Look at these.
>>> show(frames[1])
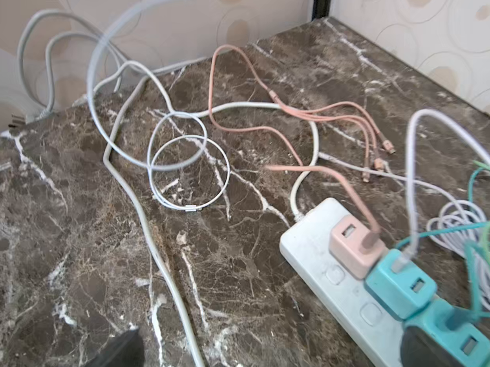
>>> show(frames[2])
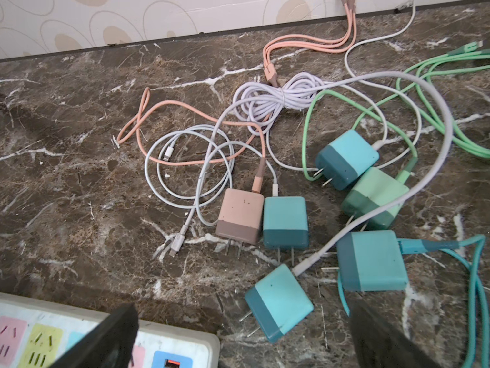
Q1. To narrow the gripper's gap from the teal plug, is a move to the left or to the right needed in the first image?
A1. right

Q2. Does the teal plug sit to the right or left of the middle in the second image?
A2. right

